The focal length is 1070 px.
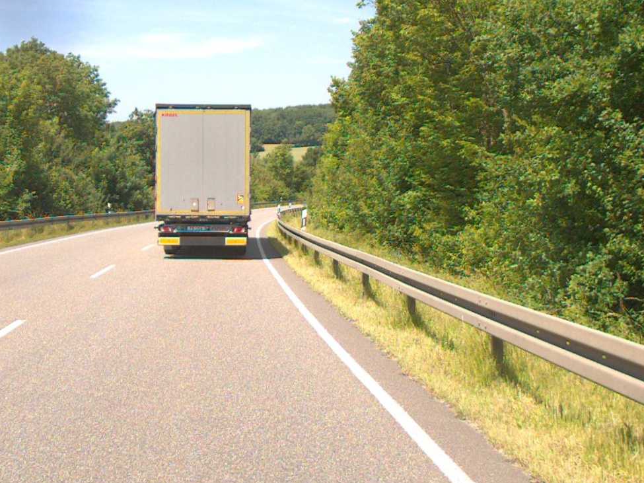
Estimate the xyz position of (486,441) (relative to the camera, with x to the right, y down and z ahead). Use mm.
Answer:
(1054, 1232, 7101)

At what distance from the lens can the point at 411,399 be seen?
335 inches

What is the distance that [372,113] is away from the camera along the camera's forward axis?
3482 cm

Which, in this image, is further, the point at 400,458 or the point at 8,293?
the point at 8,293

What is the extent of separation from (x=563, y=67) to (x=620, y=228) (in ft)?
6.97

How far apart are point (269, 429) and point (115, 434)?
3.52ft

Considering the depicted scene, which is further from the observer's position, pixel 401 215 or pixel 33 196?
pixel 33 196

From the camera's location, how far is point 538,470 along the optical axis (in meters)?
6.33

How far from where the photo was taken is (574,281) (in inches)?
560

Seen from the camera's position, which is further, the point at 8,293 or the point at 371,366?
the point at 8,293

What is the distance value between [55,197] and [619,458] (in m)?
57.2

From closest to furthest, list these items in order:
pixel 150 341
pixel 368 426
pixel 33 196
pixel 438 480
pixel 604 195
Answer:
pixel 438 480 < pixel 368 426 < pixel 150 341 < pixel 604 195 < pixel 33 196

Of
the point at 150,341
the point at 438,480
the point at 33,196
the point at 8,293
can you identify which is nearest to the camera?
the point at 438,480

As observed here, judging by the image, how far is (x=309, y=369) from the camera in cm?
984

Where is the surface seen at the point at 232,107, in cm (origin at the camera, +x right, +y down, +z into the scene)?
(-231, -330, 2738)

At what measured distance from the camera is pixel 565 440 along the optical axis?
6.75m

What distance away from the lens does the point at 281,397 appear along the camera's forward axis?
27.9 feet

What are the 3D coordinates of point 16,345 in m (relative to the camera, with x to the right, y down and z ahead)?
(-3.23, 1.05, 11.08)

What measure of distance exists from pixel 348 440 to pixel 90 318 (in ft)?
24.1

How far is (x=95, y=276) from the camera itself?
838 inches

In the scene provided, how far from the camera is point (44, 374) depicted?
30.7 feet

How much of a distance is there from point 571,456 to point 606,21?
1126 cm

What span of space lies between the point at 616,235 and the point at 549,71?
2470 millimetres
